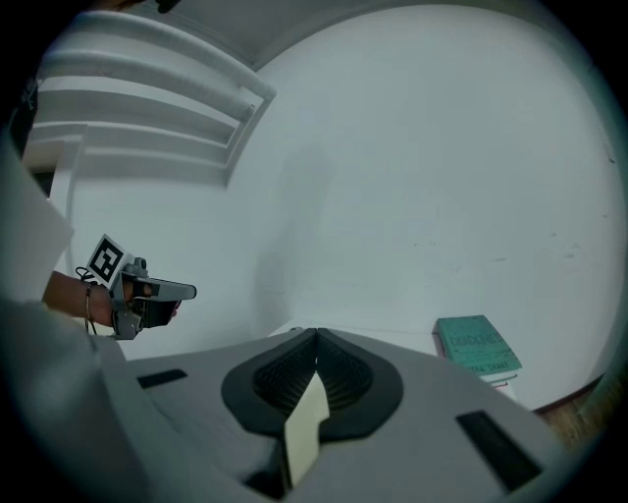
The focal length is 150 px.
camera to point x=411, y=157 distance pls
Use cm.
38.5
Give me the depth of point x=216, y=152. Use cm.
83.9
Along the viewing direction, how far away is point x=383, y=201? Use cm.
45.6
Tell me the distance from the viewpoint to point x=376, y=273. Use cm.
49.7
